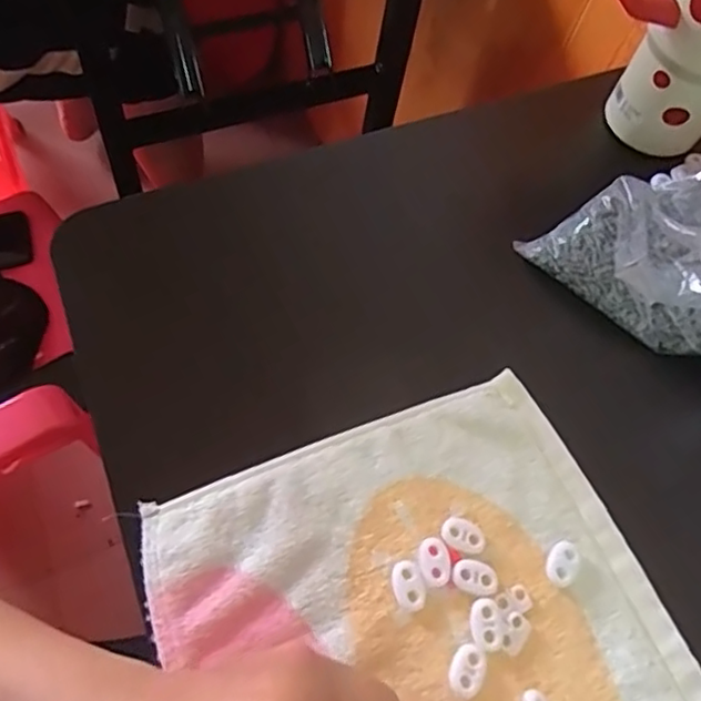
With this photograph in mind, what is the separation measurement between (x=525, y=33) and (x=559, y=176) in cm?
25.8

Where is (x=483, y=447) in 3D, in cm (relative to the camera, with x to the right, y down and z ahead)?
(7.2, 5.2, 38.6)

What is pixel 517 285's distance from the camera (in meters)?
0.582

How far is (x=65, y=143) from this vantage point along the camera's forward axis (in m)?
1.381

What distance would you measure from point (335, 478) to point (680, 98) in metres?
0.346

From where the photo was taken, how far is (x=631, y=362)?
0.470 metres

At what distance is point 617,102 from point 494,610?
1.196ft

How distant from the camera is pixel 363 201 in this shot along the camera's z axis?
50.8 centimetres

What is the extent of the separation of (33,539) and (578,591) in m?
0.686

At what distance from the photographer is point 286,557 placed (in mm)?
347

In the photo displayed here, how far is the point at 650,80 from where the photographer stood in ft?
1.521

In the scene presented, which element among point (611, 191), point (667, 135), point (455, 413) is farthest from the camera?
point (667, 135)

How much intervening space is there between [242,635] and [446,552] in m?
0.106

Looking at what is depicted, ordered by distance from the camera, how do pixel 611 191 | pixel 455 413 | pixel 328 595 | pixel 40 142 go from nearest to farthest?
pixel 328 595, pixel 455 413, pixel 611 191, pixel 40 142

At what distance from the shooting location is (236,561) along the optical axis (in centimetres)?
34.5

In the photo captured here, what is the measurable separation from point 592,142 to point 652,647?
352mm

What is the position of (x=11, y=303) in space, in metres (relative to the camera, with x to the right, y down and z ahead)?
(-0.449, -0.064, 0.873)

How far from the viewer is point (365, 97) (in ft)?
2.807

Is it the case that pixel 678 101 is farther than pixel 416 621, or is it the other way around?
pixel 678 101

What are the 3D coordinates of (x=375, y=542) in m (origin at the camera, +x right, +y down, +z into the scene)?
(0.012, 0.096, 0.359)

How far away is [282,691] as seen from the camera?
0.855ft

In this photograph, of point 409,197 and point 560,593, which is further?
point 409,197

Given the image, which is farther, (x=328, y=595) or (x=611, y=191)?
(x=611, y=191)
